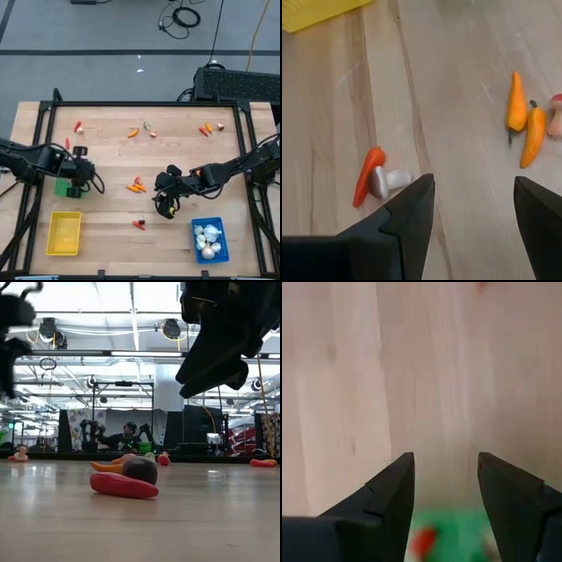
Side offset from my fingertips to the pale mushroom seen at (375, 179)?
left: 78 millimeters
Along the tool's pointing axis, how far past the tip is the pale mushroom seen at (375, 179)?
98 millimeters
